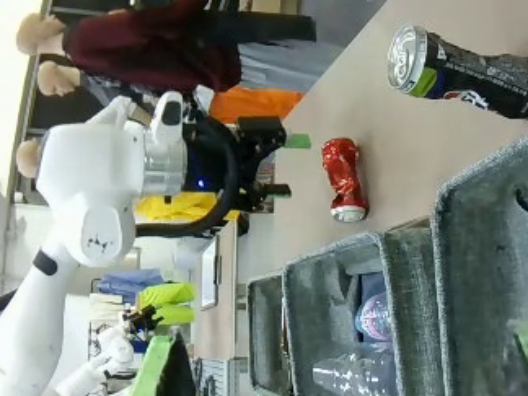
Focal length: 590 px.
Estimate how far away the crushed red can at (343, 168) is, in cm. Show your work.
Physical size ≈ 12.3 cm
Edge pixels: (338, 139), (352, 221)
Apparent size = sqrt((352 - 338)^2 + (221 - 139)^2) = 83 px
Depth = focal length * physical size / apparent size = 590 * 12.3 / 83 = 87.4 cm
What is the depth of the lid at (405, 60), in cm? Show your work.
Physical size ≈ 5.0 cm
Edge pixels: (401, 88), (410, 27)
Apparent size = sqrt((410 - 401)^2 + (88 - 27)^2) = 62 px
Depth = focal length * physical size / apparent size = 590 * 5.0 / 62 = 47.6 cm
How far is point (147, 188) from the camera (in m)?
0.682
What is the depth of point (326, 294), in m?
0.817
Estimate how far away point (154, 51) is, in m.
2.044
